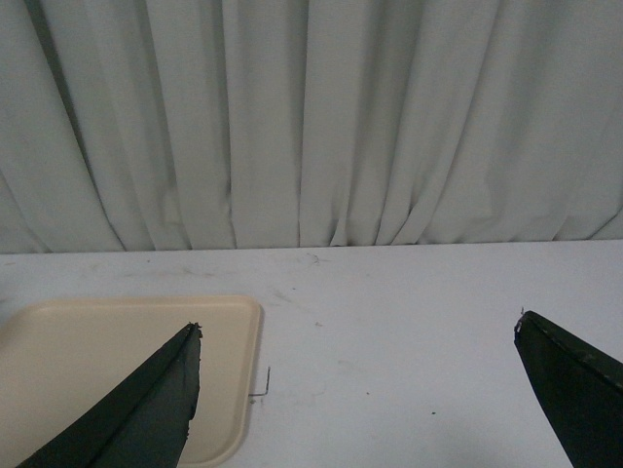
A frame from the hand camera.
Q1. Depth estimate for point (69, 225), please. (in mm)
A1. 566 mm.

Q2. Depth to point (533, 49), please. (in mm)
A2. 453 mm.

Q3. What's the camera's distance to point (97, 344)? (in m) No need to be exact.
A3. 0.44 m or so.

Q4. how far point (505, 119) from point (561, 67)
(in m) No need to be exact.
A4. Roughly 0.08 m in a straight line.

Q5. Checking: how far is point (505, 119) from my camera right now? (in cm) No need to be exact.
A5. Point (505, 119) sits about 50 cm away.

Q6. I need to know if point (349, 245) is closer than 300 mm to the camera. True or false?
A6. False

